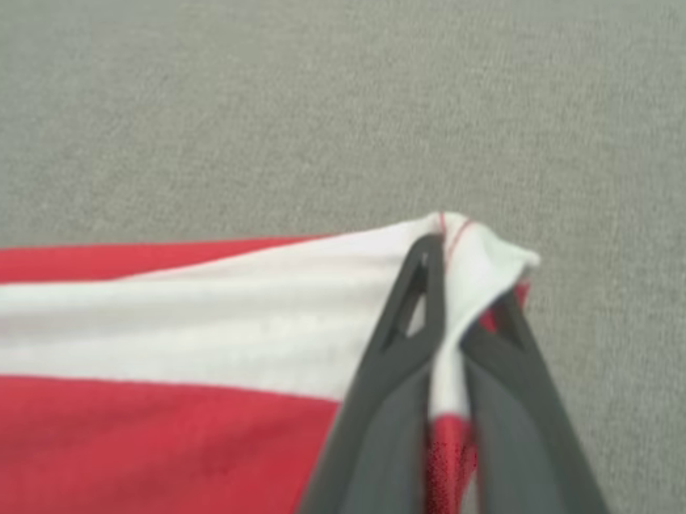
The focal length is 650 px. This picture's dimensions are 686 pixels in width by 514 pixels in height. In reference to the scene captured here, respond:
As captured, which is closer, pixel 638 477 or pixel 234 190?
pixel 638 477

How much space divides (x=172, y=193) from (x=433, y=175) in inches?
4.67

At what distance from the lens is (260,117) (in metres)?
0.316

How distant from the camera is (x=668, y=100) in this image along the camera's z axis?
271 mm

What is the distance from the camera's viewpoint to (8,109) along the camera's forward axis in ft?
1.196

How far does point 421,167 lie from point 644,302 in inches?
4.23

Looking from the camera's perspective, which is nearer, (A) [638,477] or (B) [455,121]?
(A) [638,477]

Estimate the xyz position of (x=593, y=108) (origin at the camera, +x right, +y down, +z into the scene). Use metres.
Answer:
(0.113, -0.067, 0.277)

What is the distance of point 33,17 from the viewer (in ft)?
1.361

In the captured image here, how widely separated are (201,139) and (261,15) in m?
0.099

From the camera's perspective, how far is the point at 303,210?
28.1 centimetres

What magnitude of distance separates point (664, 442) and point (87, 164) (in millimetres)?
279

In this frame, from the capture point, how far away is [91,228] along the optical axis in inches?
12.03

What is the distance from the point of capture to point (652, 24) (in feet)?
0.996

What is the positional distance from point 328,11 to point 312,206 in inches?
5.60

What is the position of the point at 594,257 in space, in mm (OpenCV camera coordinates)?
(97, 1, 240)

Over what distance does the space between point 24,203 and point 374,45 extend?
18.6cm

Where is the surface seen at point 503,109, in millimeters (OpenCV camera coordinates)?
(73, -68, 287)

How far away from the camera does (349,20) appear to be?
13.76 inches

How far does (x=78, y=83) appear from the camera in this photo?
1.193 feet
